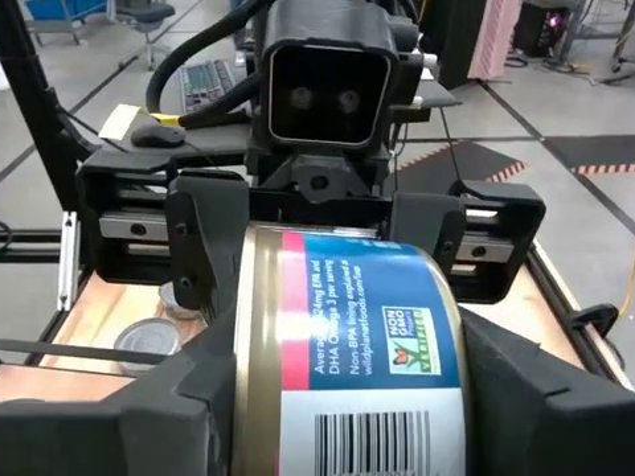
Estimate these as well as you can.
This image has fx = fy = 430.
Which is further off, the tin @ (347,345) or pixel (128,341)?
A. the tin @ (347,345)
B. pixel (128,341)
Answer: B. pixel (128,341)
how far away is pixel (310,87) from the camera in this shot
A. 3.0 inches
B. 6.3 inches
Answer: B. 6.3 inches
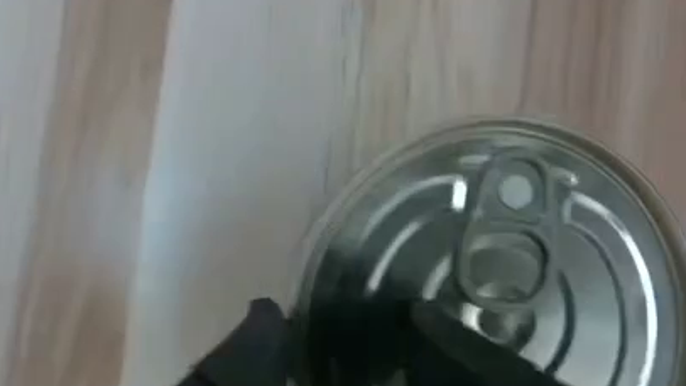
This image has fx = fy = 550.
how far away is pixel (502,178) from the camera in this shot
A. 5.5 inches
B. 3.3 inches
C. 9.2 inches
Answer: A. 5.5 inches
